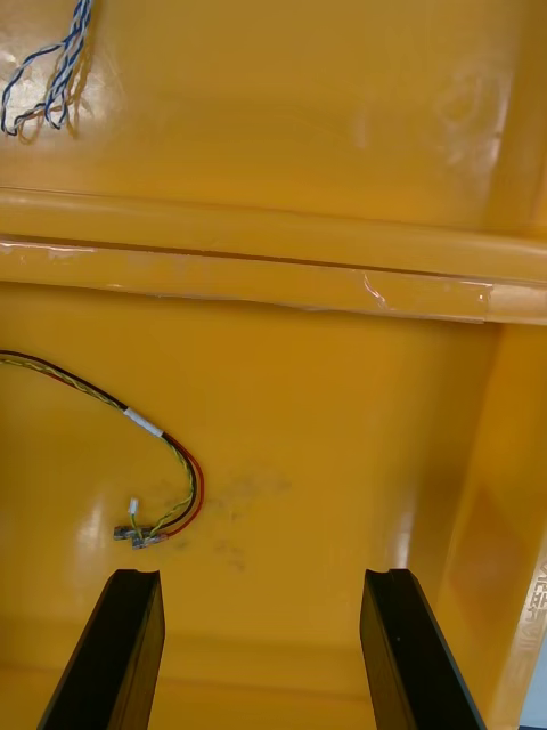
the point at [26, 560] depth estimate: 11.0 in
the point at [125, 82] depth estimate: 8.1 in
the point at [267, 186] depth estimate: 8.6 in
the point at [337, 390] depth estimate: 9.6 in
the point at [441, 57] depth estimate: 7.9 in
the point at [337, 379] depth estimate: 9.6 in
